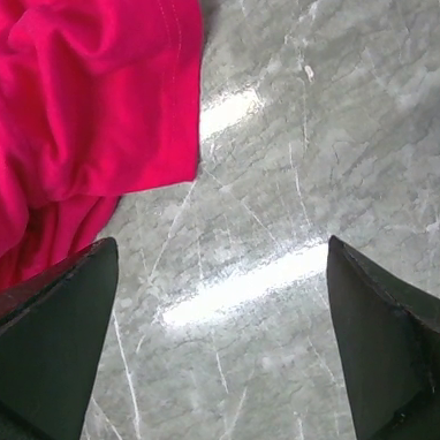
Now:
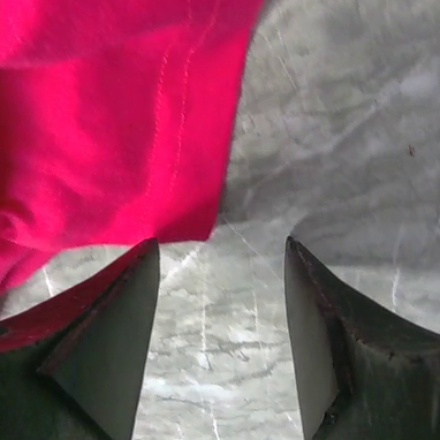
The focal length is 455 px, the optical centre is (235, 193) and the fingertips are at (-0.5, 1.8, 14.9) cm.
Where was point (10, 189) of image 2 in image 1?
[91, 149]
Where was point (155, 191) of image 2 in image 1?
[163, 151]
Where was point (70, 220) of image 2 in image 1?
[120, 171]
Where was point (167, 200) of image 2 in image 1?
[169, 157]
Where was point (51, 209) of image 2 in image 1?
[111, 163]
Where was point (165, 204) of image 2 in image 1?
[168, 159]
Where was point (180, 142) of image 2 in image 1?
[174, 119]
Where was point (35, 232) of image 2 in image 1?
[101, 180]
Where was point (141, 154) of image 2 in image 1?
[155, 128]
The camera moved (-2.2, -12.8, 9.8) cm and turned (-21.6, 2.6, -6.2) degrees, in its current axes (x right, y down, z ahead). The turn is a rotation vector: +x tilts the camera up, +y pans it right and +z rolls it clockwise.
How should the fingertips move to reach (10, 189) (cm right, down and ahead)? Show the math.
In image 1: (91, 149)
Lens distortion: small
Corrected for the turn = (91, 149) rotated by (21.6, -2.6, 6.2) degrees = (64, -62)
Parallax in y = -62 - 189 = -251 px
Pixels from centre = -62 - 193 = -255 px
Depth = (focal length * move down - pixels from centre * move ahead) / parallax = (455 * (-12.8) - (-255) * 9.8) / (-251) = (-5824 - (-2499)) / (-251) = -3325 / (-251) = 13.2 cm
Right of the camera = (x - centre x) * depth / focal length = (10 - 235) * 13.2 / 455 = -6.5 cm
Down from the camera = (y - centre y) * depth / focal length = (189 - 193) * 13.2 / 455 = -0.1 cm
From the fingertips = (right, down, depth) - fingertips = (-6.5, -0.1, 13.2) - (-0.5, 1.8, 14.9) = (-6.0, -1.9, -1.7) cm
Between the fingers? no
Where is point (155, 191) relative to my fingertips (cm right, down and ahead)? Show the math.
In image 1: (163, 151)
Lens distortion: small
Corrected for the turn = (163, 151) rotated by (21.6, -2.6, 6.2) degrees = (147, -49)
Parallax in y = -49 - 191 = -240 px
Pixels from centre = -49 - 193 = -242 px
Depth = (focal length * move down - pixels from centre * move ahead) / parallax = (455 * (-12.8) - (-242) * 9.8) / (-240) = (-5824 - (-2371.6)) / (-240) = -3452.4 / (-240) = 14.4 cm
Right of the camera = (x - centre x) * depth / focal length = (155 - 235) * 14.4 / 455 = -2.5 cm
Down from the camera = (y - centre y) * depth / focal length = (191 - 193) * 14.4 / 455 = -0.1 cm
From the fingertips = (right, down, depth) - fingertips = (-2.5, -0.1, 14.4) - (-0.5, 1.8, 14.9) = (-2.0, -1.9, -0.5) cm
Between the fingers? maybe
